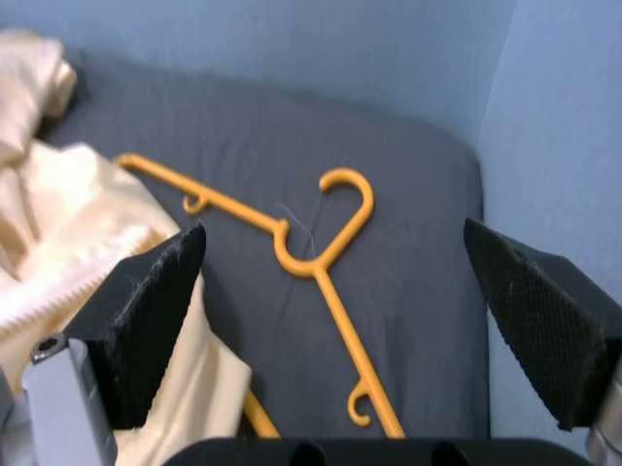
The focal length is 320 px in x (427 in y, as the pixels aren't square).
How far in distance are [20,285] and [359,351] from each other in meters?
0.25

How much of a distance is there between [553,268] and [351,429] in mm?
182

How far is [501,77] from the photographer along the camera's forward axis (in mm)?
350

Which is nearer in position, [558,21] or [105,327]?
[105,327]

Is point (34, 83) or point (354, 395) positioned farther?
point (34, 83)

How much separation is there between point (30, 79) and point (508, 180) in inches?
22.22

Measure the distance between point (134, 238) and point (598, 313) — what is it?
26.8 cm

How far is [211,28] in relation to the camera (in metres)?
0.52

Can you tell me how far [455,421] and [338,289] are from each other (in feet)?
0.40

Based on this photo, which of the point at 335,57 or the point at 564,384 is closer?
the point at 564,384

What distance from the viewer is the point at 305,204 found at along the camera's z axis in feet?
1.15

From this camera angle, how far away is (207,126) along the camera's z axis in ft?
1.46

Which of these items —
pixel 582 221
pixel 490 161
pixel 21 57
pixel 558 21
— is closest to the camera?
pixel 582 221

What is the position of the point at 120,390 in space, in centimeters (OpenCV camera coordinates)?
(-4.2, 2.6, 7.0)

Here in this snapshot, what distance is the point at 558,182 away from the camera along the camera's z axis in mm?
191

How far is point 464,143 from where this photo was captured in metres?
0.43

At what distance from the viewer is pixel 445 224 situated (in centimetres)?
34.6

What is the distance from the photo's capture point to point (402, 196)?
0.37m

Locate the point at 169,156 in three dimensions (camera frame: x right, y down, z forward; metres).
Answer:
(-0.177, -0.073, 0.402)

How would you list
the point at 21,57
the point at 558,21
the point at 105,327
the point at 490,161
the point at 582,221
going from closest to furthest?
the point at 105,327 < the point at 582,221 < the point at 558,21 < the point at 490,161 < the point at 21,57

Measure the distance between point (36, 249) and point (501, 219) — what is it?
395 millimetres

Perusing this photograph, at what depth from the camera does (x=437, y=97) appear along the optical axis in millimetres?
445

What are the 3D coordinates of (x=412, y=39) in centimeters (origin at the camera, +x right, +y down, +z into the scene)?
(13.9, -19.3, 42.0)
